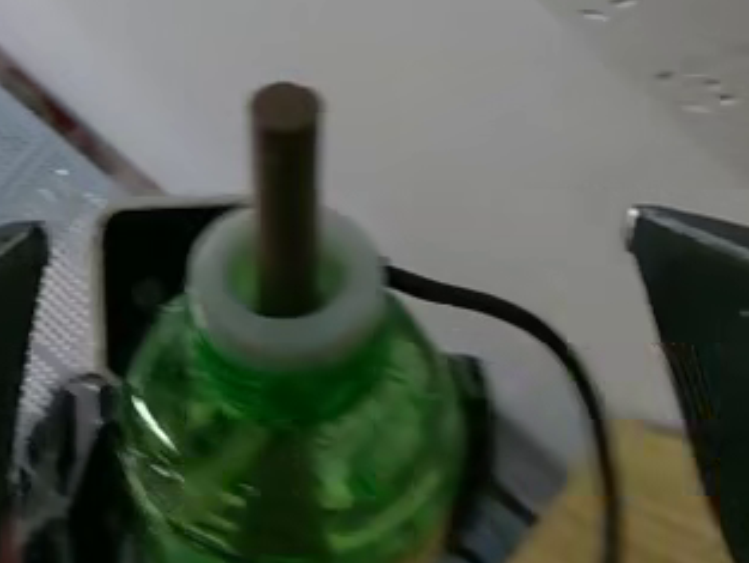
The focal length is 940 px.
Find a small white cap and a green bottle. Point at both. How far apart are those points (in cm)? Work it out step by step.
Small white cap: pixel (317, 341), depth ≈ 9.6 cm
Green bottle: pixel (290, 444), depth ≈ 10.0 cm
Offset across the image ≈ 1.2 cm
Depth offset = 10.0 − 9.6 = 0.4 cm
Distance = √(offset across the image² + depth offset²) = √(1.2² + 0.4²) = 1.3 cm
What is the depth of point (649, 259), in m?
0.102
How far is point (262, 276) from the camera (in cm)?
9.6
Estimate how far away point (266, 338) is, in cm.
9.7
